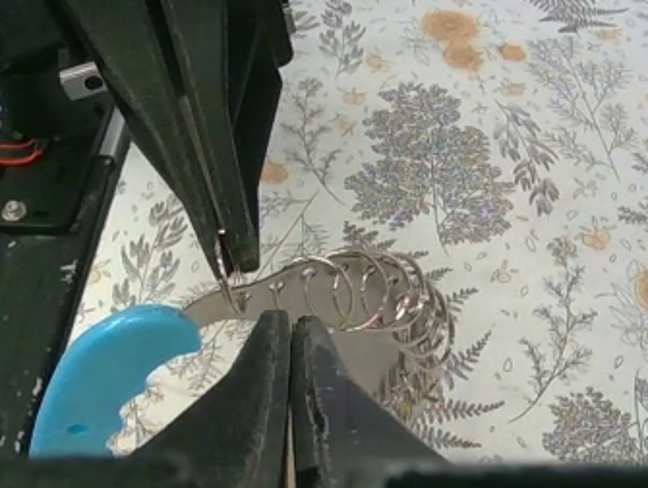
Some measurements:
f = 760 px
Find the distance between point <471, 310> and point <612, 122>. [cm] The vector from point <471, 310> to point <612, 122> has a length of 19.8 cm.
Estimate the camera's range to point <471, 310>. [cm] Point <471, 310> sits 42.5 cm from the camera.
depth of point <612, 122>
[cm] Point <612, 122> is at a depth of 52.9 cm.
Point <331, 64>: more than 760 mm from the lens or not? No
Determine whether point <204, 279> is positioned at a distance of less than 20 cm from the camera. No
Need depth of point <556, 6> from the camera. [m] The camera sees point <556, 6> at a depth of 0.622 m.
